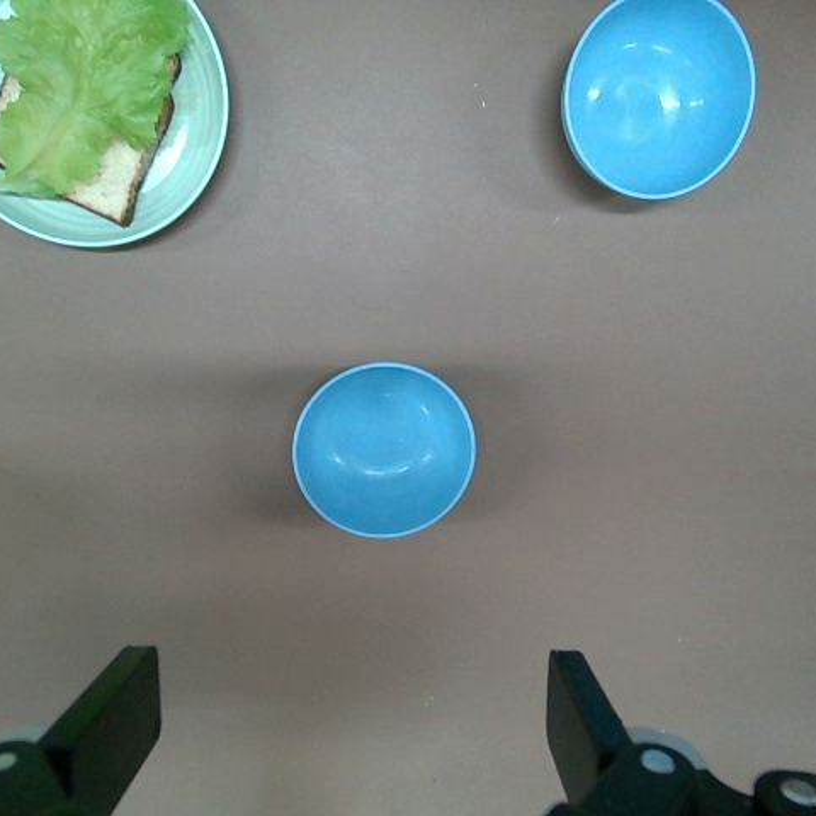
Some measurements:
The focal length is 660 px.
Q1. How far must the end effector move forward until its tips are level with the small dusty steel-blue bowl @ (383, 451) (centimeters)?
A1. Around 36.2 centimetres

